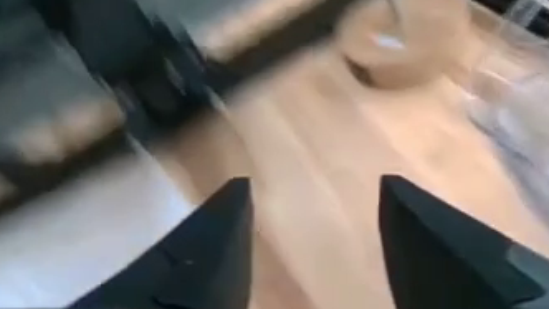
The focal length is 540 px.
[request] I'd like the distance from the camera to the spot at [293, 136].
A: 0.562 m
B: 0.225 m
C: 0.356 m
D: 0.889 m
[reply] A
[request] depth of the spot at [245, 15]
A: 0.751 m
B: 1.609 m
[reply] A
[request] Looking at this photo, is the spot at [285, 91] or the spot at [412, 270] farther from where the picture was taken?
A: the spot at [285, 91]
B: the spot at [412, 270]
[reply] A
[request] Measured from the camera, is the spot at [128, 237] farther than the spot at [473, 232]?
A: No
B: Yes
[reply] B
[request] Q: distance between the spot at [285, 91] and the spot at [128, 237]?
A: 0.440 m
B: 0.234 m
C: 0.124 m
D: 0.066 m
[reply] B
